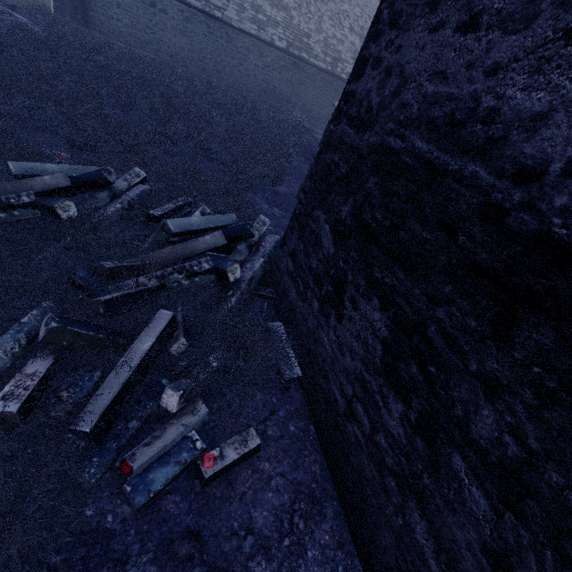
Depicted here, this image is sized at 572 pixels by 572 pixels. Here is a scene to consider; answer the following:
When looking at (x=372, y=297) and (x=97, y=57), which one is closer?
(x=372, y=297)

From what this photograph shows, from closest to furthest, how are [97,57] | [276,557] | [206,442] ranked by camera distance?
[276,557] < [206,442] < [97,57]

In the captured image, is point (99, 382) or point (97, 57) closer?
point (99, 382)

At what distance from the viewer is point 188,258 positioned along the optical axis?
11.2 ft

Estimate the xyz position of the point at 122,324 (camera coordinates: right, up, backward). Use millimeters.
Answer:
(-1409, -336, -2471)

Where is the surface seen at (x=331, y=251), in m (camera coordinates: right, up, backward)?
(0.43, 0.33, -2.72)

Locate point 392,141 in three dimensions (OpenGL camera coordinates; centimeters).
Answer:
(79, 107, -212)

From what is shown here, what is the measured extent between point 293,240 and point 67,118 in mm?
5432

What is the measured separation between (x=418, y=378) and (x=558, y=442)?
2.21 feet

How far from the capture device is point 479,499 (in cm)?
141

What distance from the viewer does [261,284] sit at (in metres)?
4.09

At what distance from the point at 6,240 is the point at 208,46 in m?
19.3

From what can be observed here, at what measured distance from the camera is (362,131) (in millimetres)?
2467

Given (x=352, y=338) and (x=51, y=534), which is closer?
(x=51, y=534)

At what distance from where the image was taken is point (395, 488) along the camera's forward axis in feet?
6.17

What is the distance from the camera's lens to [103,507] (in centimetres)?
187

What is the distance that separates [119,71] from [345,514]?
40.7 feet

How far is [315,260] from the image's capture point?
2.97 meters

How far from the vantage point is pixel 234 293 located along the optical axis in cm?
344

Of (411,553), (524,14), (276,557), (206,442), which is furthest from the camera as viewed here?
(206,442)

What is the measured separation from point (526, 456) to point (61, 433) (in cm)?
273

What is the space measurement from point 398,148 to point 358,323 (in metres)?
1.33

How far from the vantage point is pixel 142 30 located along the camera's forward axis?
15633 mm
